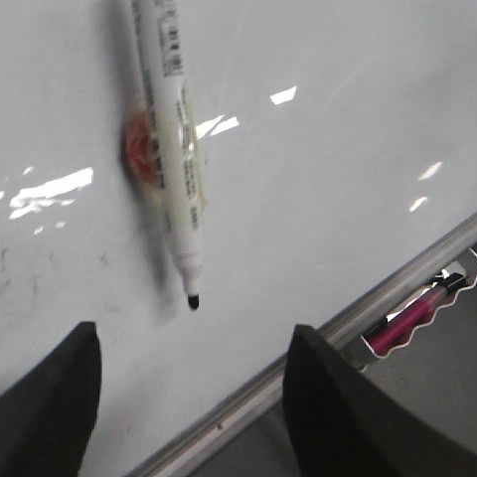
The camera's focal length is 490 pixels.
Relative to the whiteboard seen at (x=357, y=119), the gripper is on the left.
Horizontally in the image, the marker seen at (x=173, y=136) is, relative to the whiteboard seen at (x=357, y=119), to the left.
the depth move for the marker seen at (x=173, y=136) to reach the whiteboard seen at (x=357, y=119), relative to the camera, is farther
